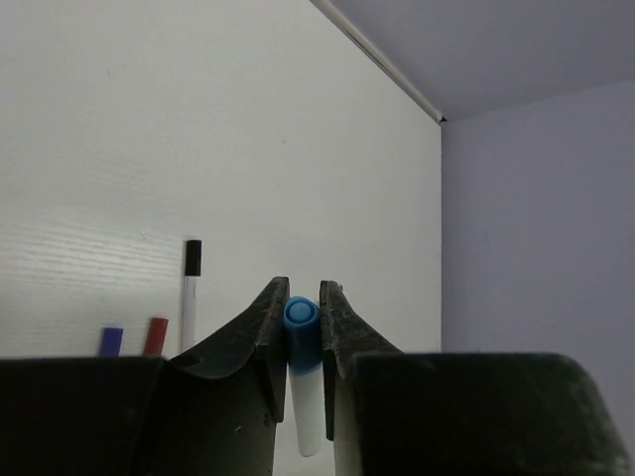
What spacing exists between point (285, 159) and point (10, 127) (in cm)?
24.2

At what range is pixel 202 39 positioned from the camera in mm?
344

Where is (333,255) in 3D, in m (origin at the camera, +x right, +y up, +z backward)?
(0.017, -0.014, -0.479)

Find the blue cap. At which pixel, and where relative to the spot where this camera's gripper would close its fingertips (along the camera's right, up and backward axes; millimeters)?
[300, 315], offset (0, -6, 32)

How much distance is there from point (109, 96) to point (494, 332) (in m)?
0.706

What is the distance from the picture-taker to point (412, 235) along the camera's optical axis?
0.658m

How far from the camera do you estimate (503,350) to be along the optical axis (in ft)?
2.319

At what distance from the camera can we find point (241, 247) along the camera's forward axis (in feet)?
1.197

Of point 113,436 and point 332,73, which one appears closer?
point 113,436

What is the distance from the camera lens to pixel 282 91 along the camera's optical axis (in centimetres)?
42.2

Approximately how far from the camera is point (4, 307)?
0.733 feet

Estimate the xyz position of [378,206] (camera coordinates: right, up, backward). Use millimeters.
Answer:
(86, 54, -574)

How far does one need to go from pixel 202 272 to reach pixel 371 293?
27.7cm

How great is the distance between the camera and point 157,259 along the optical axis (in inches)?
11.77

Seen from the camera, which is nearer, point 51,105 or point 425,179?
point 51,105

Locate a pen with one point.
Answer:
[309,417]

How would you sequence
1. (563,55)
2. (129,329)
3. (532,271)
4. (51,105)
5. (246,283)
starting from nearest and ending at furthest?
(51,105) < (129,329) < (246,283) < (563,55) < (532,271)

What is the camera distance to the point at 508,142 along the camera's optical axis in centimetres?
74.9

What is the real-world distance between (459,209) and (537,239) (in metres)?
0.156
